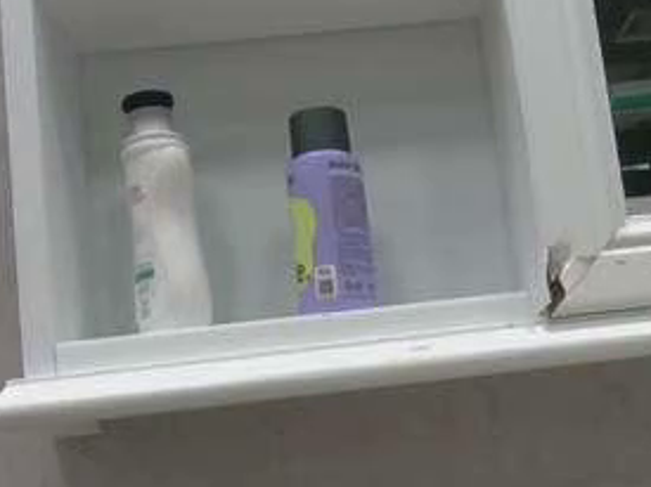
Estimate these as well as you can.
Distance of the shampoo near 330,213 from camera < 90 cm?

Yes.

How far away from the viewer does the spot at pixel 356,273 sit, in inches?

Maybe 20.2 in.

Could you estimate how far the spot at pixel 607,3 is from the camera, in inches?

Around 21.7 in.

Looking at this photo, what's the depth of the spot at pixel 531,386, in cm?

58.0 cm or so.

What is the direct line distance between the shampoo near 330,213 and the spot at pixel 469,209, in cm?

I get 12.7 cm.

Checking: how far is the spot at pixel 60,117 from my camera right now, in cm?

It's roughly 57.3 cm from the lens.

